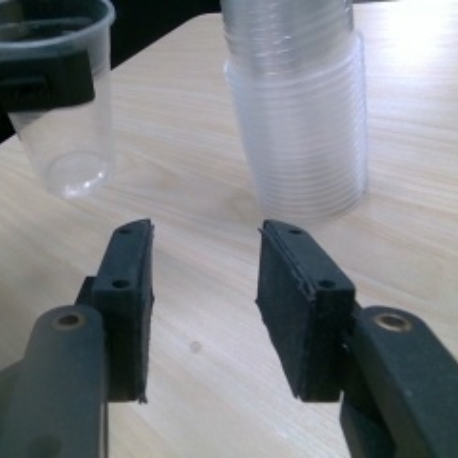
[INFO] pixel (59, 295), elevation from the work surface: 0 mm
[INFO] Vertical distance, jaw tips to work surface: 102 mm
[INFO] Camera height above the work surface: 180 mm
